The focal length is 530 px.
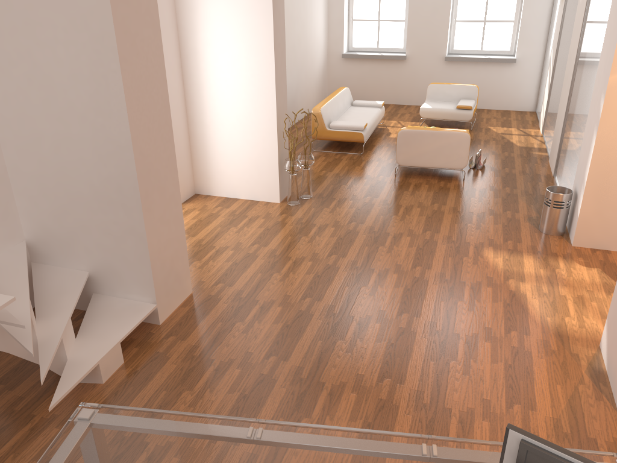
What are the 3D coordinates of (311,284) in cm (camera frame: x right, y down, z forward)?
(3, 46, 463)

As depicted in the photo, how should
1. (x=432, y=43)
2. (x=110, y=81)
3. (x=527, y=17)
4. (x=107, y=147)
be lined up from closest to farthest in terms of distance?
(x=110, y=81), (x=107, y=147), (x=527, y=17), (x=432, y=43)

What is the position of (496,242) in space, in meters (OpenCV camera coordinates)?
(1.87, 0.11, 5.32)

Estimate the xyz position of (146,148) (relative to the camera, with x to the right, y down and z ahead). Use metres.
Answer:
(-1.11, -0.57, 3.65)

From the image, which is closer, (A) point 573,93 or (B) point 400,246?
(B) point 400,246

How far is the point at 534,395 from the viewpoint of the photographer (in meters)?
3.36

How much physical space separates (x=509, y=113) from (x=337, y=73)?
11.9 feet

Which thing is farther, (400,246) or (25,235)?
(400,246)

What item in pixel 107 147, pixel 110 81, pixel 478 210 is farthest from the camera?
pixel 478 210

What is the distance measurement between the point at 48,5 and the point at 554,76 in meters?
7.54

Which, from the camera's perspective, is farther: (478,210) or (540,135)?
(540,135)

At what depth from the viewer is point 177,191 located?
4105 millimetres

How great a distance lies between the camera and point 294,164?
6037 millimetres

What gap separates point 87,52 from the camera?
332 centimetres

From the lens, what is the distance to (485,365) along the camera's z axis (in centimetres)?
363

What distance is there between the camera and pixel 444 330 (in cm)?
399

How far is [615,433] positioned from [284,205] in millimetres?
4061

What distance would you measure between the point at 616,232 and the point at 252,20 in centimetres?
416

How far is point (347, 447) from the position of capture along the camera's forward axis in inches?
80.7

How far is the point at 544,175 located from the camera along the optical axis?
714 centimetres

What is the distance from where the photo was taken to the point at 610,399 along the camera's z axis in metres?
3.32

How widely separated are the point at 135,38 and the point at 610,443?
372 centimetres

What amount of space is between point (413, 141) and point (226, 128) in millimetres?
2391
